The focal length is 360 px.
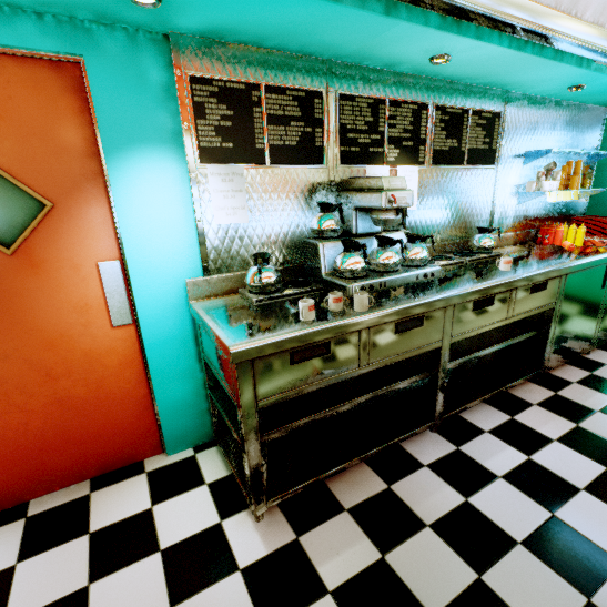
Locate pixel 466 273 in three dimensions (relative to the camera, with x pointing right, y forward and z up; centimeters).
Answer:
(132, 281, 24)

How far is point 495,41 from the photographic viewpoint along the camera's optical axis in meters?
2.24

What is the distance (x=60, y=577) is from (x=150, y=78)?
2.68 metres

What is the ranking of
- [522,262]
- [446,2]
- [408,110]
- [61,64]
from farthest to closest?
[522,262] → [408,110] → [61,64] → [446,2]

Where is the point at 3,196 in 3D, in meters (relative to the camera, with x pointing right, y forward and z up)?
(-1.55, 1.93, 0.55)

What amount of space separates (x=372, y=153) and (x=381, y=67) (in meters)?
0.58

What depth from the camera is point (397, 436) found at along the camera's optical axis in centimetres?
250

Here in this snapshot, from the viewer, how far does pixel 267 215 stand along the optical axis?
8.25ft

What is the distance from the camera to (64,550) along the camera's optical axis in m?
1.97

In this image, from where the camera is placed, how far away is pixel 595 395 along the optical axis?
3054mm

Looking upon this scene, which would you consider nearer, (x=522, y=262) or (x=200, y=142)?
(x=200, y=142)

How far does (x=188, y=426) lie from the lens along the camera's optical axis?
2.66 m

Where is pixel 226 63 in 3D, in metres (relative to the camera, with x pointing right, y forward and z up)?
(-0.45, 2.16, 1.41)

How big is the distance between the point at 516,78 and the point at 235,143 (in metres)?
2.47

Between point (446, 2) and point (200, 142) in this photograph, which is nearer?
point (446, 2)

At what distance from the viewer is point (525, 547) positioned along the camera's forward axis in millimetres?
1800

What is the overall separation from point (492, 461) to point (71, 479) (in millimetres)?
2866

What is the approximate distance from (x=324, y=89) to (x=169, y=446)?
109 inches

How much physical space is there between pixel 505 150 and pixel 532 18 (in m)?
1.68

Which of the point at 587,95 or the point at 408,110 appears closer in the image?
the point at 408,110

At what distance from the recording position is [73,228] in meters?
2.08

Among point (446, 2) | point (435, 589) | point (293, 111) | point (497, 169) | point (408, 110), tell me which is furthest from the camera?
point (497, 169)

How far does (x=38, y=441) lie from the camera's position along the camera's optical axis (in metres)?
2.26
